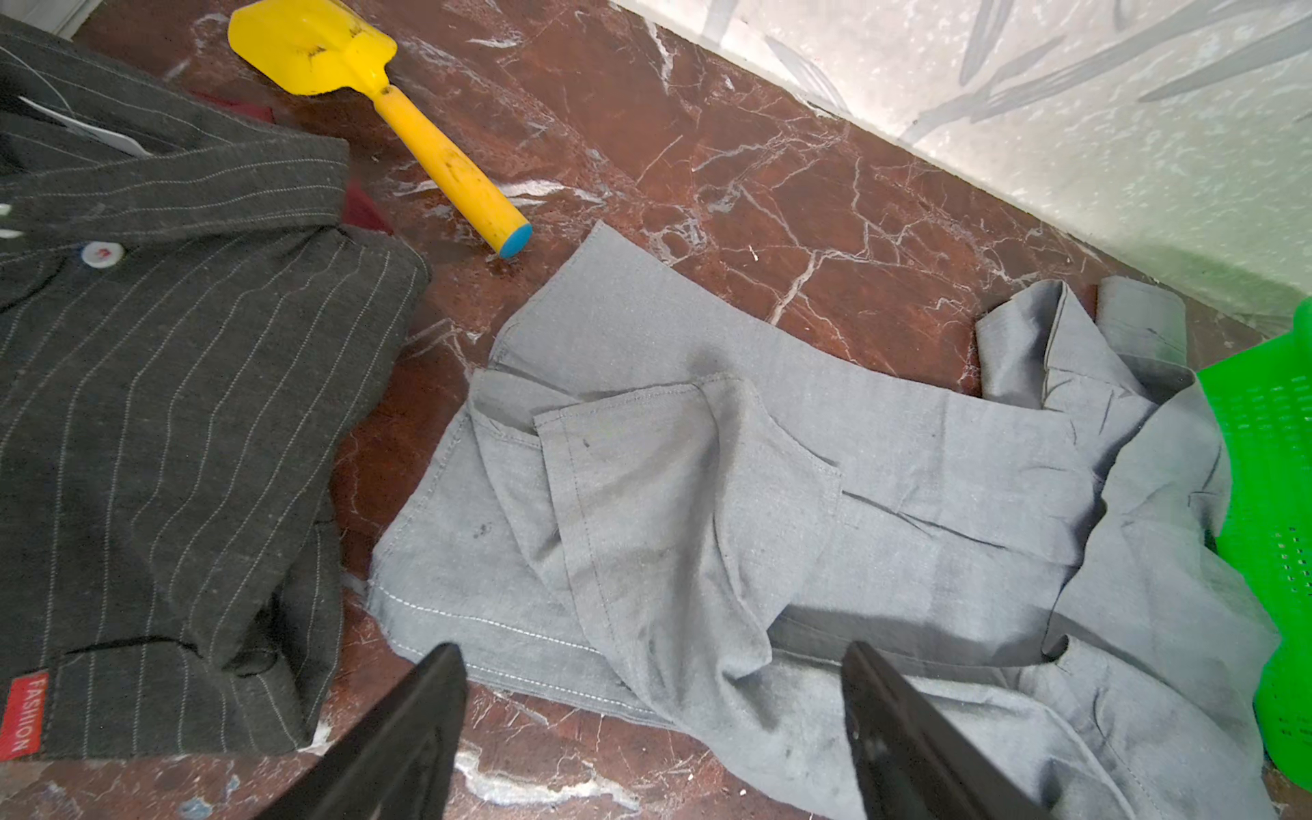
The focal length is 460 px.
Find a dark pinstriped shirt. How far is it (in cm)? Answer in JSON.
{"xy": [193, 365], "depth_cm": 15.6}
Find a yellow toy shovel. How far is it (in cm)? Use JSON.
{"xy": [311, 46], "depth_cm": 25.1}
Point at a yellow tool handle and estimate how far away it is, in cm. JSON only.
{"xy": [467, 186], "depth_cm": 25.6}
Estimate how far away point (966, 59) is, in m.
0.371
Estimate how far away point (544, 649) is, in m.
0.227
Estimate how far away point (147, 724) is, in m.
0.160
